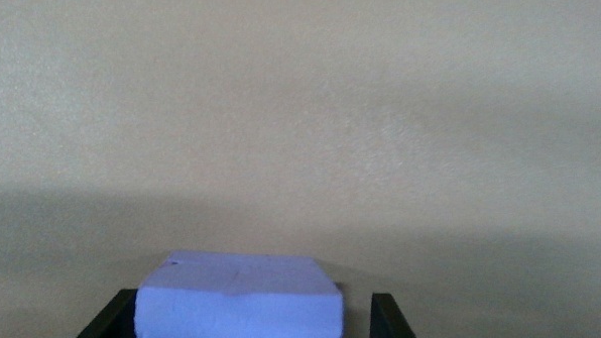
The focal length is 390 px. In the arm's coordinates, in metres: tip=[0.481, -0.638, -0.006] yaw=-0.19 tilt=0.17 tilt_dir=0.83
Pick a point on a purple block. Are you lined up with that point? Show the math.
Purple block: pixel (240, 327)
Spot straight below the gripper: (256, 312)
Gap right in the image ≈ -0.006 m
Gap up in the image ≈ 0.013 m, ignoring height (the point only appears below the landing spot because of the viewpoint)
Image right, in the arm's axes = (cos(yaw), sin(yaw)) = (cos(-0.19), sin(-0.19)) = (0.982, -0.189)
Image up, in the arm's axes = (-sin(yaw), cos(yaw)) = (0.189, 0.982)
Move = gap right × image right + gap up × image up = -0.006 × (0.982, -0.189) + 0.013 × (0.189, 0.982) = (-0.003, 0.014) m
Goal = tip + move = (0.481, -0.638) + (-0.003, 0.014) = (0.478, -0.624) m
Distance to move = √((-0.003)² + 0.014²) = 0.014 m
Lined up (within 0.02 m)? 0.014 < 0.02, so yes
